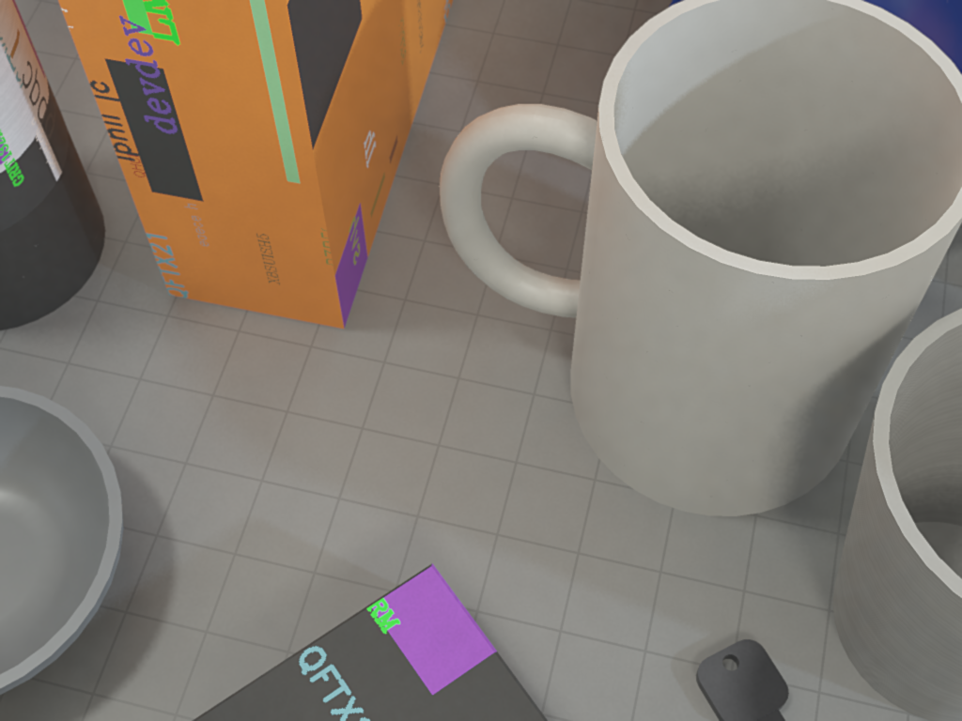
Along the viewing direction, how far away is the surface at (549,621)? 32.6 centimetres.
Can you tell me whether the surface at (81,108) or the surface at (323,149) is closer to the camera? It's the surface at (323,149).
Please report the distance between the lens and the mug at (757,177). Close to 33.7 centimetres.
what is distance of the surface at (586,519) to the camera The depth is 34.0 centimetres.
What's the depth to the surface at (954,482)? Roughly 32.0 centimetres from the viewpoint.
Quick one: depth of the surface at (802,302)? I'd say 25.4 centimetres.
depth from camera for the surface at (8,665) The surface at (8,665) sits about 31.3 centimetres away.
